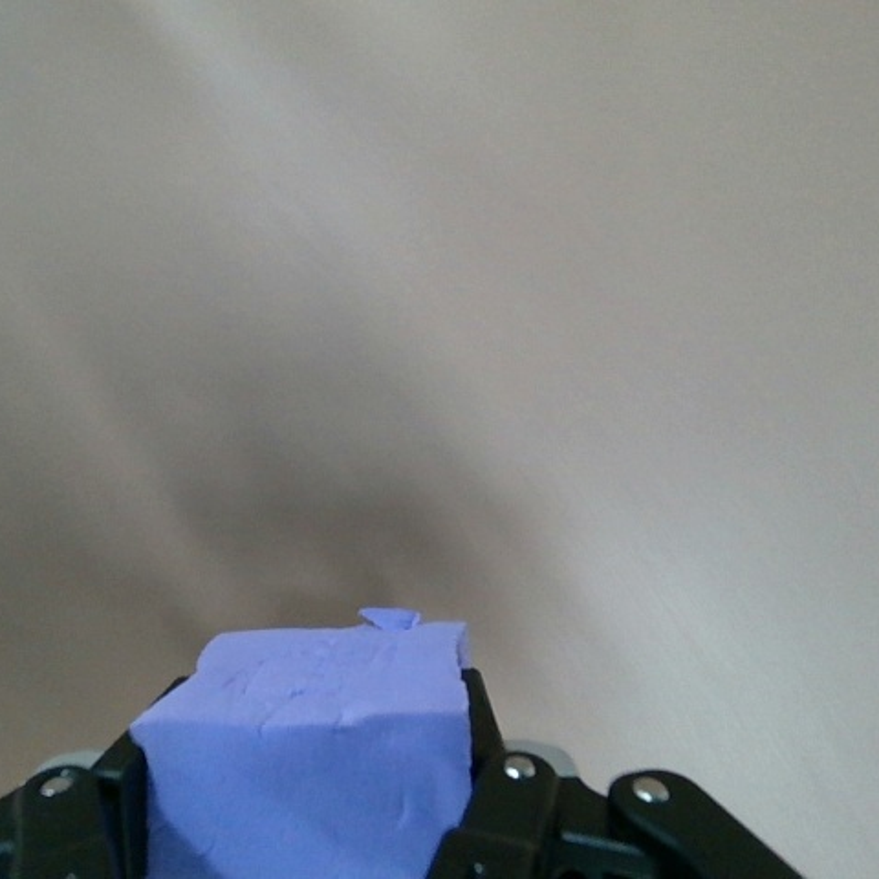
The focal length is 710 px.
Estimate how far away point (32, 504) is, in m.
0.284
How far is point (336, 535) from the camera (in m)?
0.258
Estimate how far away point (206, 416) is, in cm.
27.5
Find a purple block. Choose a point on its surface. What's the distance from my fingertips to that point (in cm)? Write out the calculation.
Where the fingertips would meet: at (326, 700), depth ≈ 16.4 cm
Purple block: at (308, 755), depth ≈ 11.6 cm
Forward = object depth - fingertip depth = 11.6 - 16.4 = -4.8 cm
Right of the fingertips ≈ 0.0 cm
Down from the fingertips ≈ -0.8 cm
Straight-line distance = √(forward² + right² + down²) = √((-4.8)² + 0.0² + (-0.8)²) = 4.9 cm
